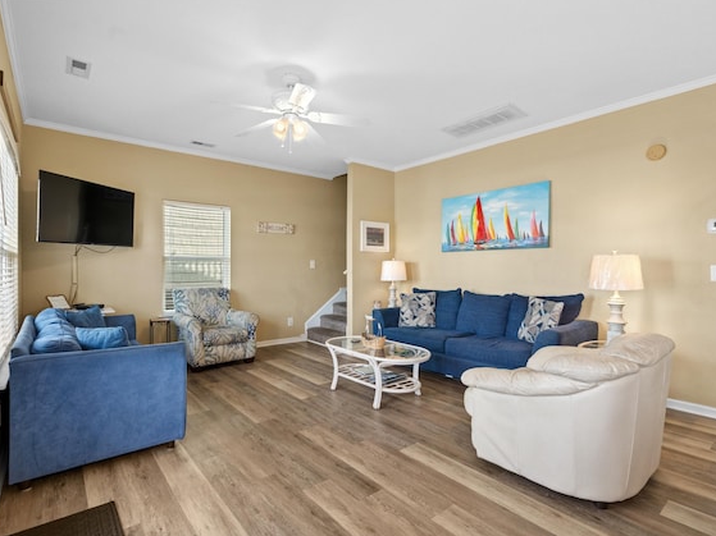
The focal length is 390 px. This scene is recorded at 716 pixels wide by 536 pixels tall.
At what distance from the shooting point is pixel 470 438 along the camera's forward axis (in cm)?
268

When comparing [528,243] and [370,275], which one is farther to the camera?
[370,275]

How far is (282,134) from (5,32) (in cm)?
185

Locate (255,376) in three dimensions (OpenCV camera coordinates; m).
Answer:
(-1.10, 1.16, 4.16)

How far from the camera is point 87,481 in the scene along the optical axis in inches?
84.2

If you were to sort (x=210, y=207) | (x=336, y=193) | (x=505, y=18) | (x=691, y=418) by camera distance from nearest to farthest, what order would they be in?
(x=505, y=18) → (x=691, y=418) → (x=210, y=207) → (x=336, y=193)

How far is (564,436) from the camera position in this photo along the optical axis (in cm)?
190

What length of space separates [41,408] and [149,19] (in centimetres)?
235

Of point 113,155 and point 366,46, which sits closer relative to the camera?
point 366,46

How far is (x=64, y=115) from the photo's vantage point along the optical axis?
12.7ft

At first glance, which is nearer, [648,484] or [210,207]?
[648,484]

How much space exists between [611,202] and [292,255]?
4152 mm

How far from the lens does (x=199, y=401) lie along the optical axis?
11.2 ft

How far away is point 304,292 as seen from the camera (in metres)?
6.16

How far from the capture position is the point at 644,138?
3492 millimetres

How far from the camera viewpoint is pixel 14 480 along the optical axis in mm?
2002

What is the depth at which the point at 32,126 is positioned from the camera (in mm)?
4008

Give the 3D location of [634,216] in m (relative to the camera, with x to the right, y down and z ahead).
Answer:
(2.51, -0.47, 3.57)

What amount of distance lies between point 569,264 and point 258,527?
364 cm

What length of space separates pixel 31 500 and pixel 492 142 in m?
4.98

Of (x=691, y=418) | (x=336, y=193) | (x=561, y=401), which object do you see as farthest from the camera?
(x=336, y=193)

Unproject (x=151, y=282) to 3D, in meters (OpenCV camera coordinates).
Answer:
(-2.53, 0.17, 4.74)

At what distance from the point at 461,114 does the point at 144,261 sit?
13.1ft
